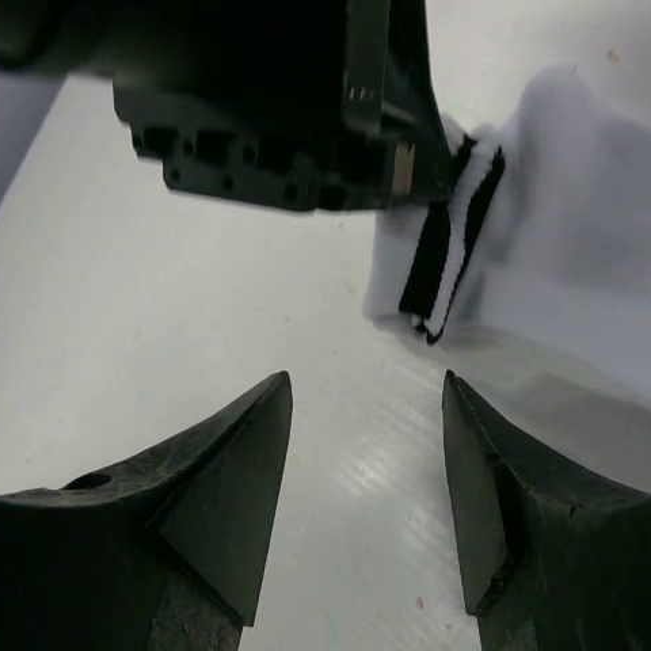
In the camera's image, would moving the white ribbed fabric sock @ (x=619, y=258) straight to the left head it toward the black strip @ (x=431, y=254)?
Yes.
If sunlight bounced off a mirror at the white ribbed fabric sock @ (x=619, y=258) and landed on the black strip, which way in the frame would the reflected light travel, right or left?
Left.
